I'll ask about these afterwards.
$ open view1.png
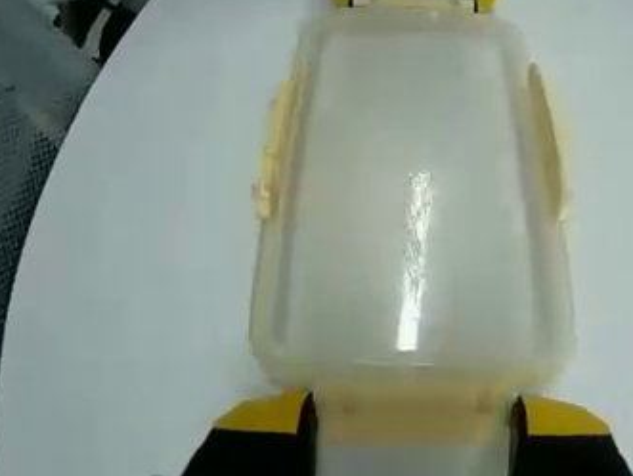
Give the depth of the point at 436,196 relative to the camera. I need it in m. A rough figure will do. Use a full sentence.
By my estimate, the point at 436,196 is 0.15 metres from the camera.
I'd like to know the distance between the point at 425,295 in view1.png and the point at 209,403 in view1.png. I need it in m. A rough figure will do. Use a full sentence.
The segment joining the point at 425,295 in view1.png and the point at 209,403 in view1.png has a length of 0.09 metres.
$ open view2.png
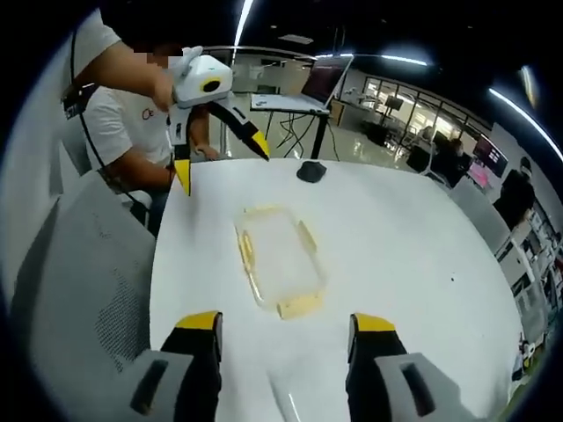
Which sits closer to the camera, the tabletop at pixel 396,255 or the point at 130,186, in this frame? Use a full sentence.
In the comparison between the tabletop at pixel 396,255 and the point at 130,186, the closer to the camera is the tabletop at pixel 396,255.
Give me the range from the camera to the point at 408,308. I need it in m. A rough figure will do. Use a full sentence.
The camera sees the point at 408,308 at a depth of 0.24 metres.
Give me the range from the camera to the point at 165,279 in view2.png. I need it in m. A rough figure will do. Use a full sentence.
The distance from the camera to the point at 165,279 in view2.png is 0.22 metres.
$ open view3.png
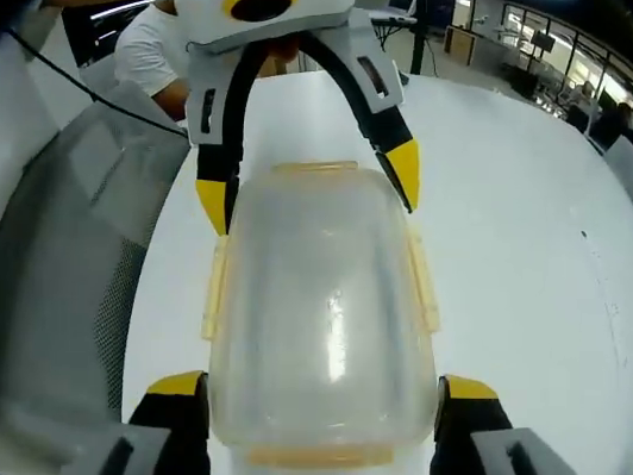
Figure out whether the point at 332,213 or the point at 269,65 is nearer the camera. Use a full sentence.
In the depth comparison of the point at 269,65 and the point at 332,213, the closer one is the point at 332,213.
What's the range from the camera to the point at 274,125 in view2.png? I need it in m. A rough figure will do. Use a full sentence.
The range from the camera to the point at 274,125 in view2.png is 3.16 metres.
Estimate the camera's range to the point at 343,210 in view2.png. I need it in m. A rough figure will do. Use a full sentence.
The range from the camera to the point at 343,210 in view2.png is 0.40 metres.
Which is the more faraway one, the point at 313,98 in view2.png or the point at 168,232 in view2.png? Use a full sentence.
Of the point at 313,98 in view2.png and the point at 168,232 in view2.png, the camera is farther from the point at 313,98 in view2.png.
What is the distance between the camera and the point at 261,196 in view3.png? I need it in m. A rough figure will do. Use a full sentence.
In camera coordinates, the point at 261,196 in view3.png has a depth of 0.17 metres.
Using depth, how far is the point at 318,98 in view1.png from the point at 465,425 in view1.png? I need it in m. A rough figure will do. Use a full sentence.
Measured point to point, the point at 318,98 in view1.png and the point at 465,425 in view1.png are 0.15 metres apart.
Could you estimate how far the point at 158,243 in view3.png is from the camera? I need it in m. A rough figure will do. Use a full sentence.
The camera is separated from the point at 158,243 in view3.png by 0.24 metres.
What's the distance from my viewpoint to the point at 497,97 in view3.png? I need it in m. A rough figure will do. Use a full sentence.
The distance from the camera to the point at 497,97 in view3.png comes out to 0.47 metres.
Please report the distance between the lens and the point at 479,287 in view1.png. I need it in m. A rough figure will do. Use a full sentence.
The distance from the camera to the point at 479,287 in view1.png comes out to 0.13 metres.
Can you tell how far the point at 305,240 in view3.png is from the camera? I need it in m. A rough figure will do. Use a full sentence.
The range from the camera to the point at 305,240 in view3.png is 0.15 metres.
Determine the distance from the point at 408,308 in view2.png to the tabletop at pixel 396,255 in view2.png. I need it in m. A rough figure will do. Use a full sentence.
Measured in 3D, the distance from the point at 408,308 in view2.png to the tabletop at pixel 396,255 in view2.png is 0.12 metres.
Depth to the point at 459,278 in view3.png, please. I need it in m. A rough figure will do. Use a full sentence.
Along the camera's viewing axis, the point at 459,278 in view3.png is 0.20 metres out.
